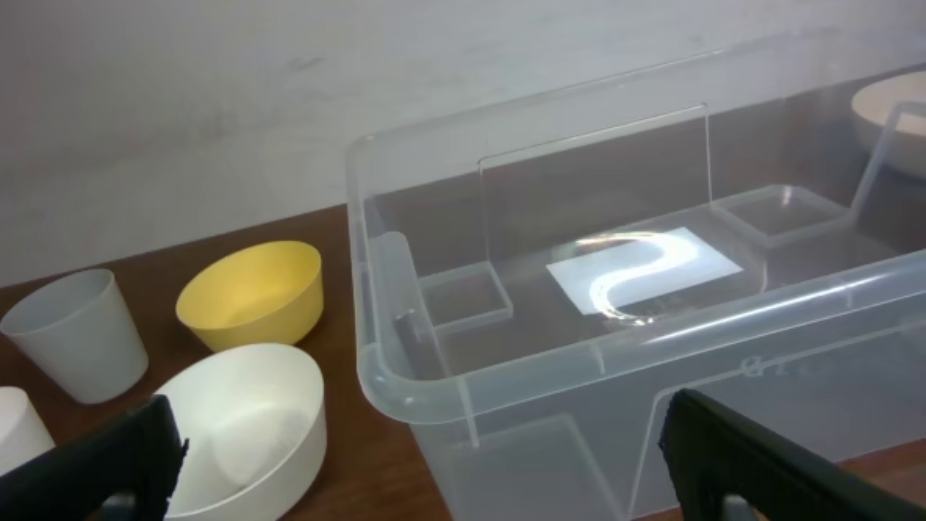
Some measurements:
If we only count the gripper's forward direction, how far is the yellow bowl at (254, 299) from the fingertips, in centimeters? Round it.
Approximately 31 centimeters.

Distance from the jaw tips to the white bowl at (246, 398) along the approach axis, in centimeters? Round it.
Approximately 19 centimeters.

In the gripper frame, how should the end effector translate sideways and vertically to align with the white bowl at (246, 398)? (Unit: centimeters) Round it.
Left: 12 centimeters; down: 17 centimeters.

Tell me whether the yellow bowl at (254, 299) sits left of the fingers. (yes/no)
Yes.

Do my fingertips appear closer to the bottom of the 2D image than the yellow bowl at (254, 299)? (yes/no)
Yes.

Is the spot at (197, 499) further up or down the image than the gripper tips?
Down.

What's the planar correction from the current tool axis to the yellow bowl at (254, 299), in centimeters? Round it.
Left: 15 centimeters; down: 17 centimeters.

